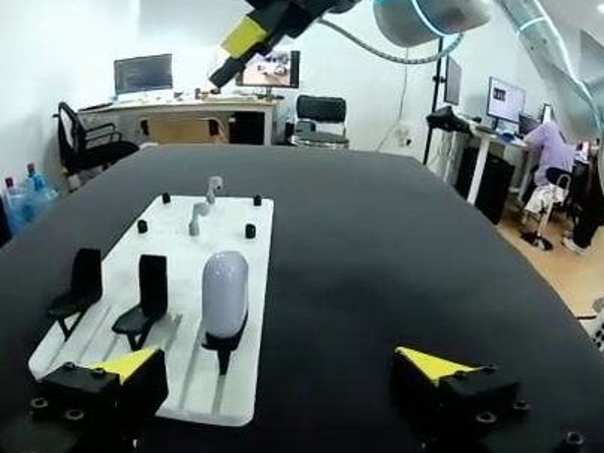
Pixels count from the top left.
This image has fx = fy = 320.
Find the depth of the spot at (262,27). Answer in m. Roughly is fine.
Around 0.25 meters.
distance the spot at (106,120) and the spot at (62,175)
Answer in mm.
It's about 603 millimeters.
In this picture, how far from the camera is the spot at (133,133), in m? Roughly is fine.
It's roughly 2.29 meters from the lens.
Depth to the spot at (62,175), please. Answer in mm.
The camera is 1967 millimeters from the spot at (62,175).
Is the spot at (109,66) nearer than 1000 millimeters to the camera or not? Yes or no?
no
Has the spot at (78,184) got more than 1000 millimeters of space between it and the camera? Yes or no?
yes
